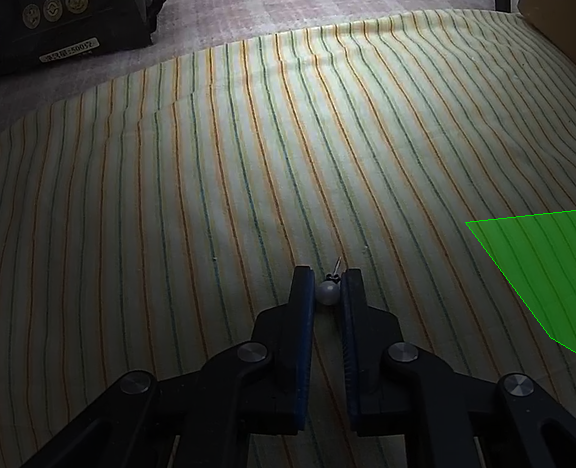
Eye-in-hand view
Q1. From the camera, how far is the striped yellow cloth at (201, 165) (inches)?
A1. about 6.1 in

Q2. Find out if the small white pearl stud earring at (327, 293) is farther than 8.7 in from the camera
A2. nope

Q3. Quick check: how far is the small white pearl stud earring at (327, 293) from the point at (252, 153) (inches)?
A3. about 2.8 in

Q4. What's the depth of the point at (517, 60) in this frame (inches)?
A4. about 7.4 in

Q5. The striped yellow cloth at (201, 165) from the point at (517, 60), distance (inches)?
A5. about 7.9 in

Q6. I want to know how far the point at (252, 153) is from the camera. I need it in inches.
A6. about 6.2 in

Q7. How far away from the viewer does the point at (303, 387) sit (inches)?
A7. about 3.1 in

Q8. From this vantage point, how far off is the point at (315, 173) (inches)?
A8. about 5.9 in

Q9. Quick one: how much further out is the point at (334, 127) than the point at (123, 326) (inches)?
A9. about 1.6 in

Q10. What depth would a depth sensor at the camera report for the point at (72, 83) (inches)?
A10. about 7.6 in

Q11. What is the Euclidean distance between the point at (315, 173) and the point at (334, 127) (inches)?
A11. about 1.1 in

